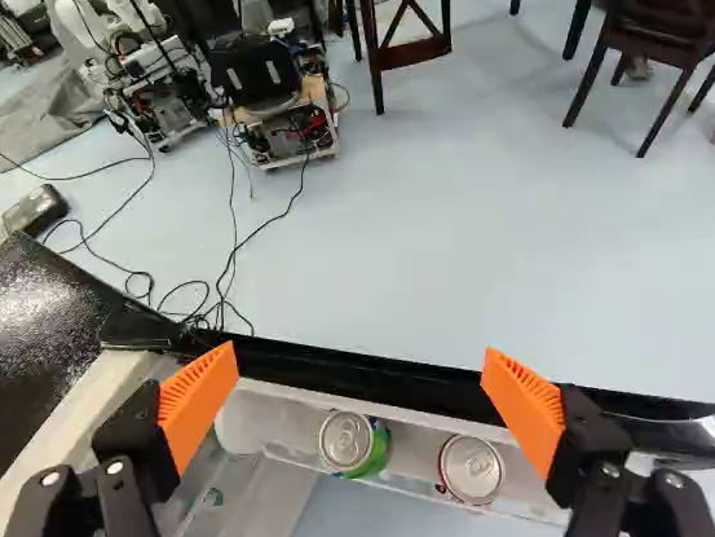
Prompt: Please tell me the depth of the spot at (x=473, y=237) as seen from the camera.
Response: 1.27 m

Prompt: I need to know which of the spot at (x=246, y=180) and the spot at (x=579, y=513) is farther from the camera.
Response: the spot at (x=246, y=180)

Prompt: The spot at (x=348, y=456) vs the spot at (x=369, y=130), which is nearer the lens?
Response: the spot at (x=348, y=456)

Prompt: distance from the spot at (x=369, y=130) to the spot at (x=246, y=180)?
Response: 0.75 m

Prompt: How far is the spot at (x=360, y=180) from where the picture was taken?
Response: 1.58 m

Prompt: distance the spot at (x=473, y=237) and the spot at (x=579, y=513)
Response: 1.27 m

